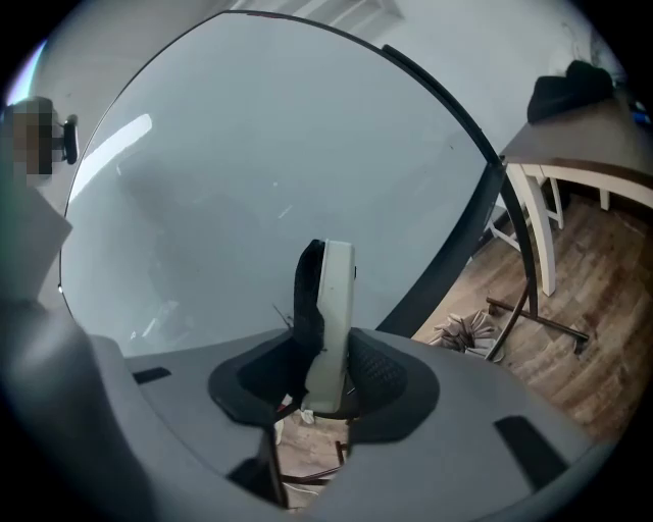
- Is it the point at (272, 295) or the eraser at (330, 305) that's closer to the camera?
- Going with the eraser at (330, 305).
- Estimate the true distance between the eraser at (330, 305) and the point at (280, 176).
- Straight line: 15.7 centimeters.
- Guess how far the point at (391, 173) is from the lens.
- Looks like 18.2 centimeters.
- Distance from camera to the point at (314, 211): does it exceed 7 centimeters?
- yes
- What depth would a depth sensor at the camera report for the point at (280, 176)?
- The point at (280, 176) sits about 16.8 centimeters away.
